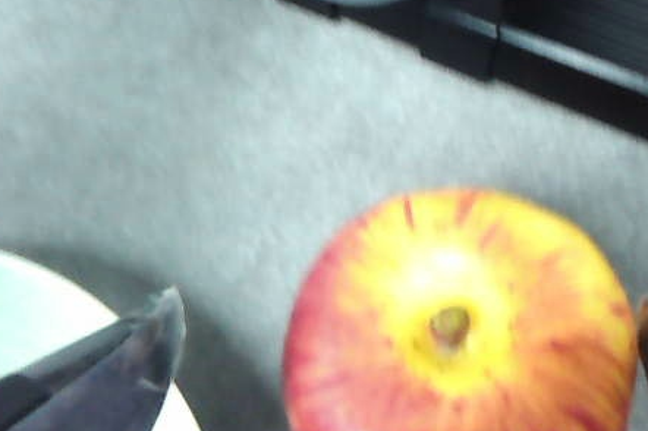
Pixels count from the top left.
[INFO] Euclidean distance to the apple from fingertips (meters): 0.023
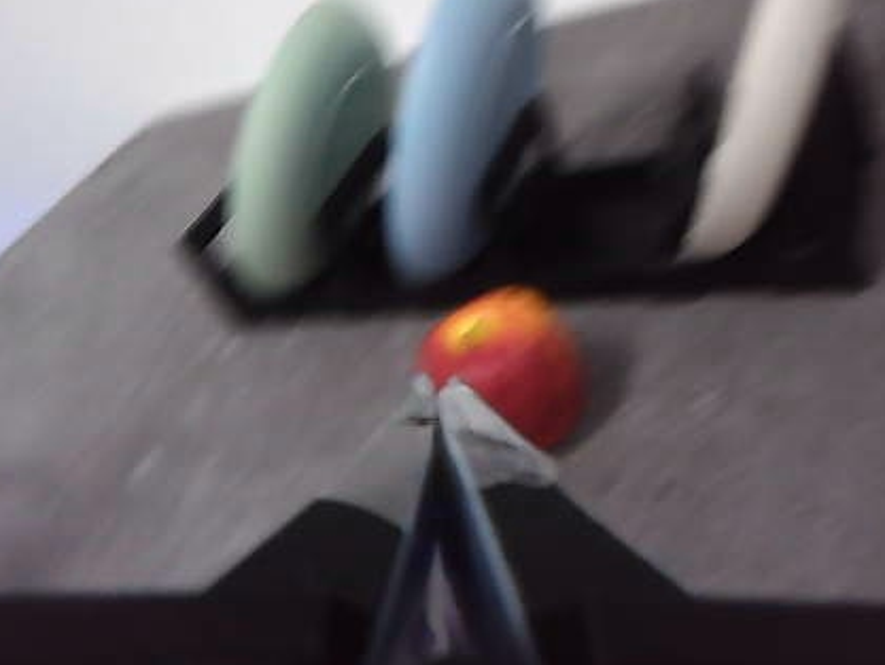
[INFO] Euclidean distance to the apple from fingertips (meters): 0.279
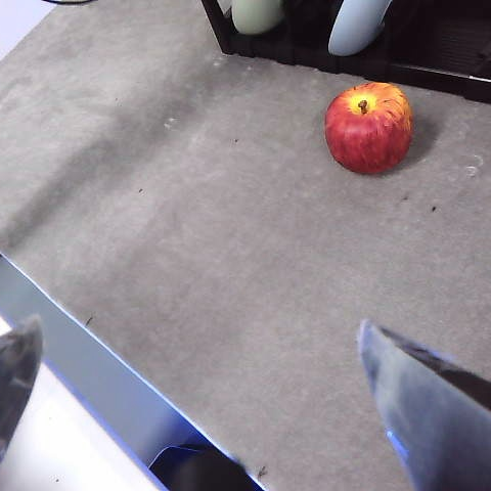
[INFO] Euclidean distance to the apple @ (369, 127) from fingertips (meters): 0.298
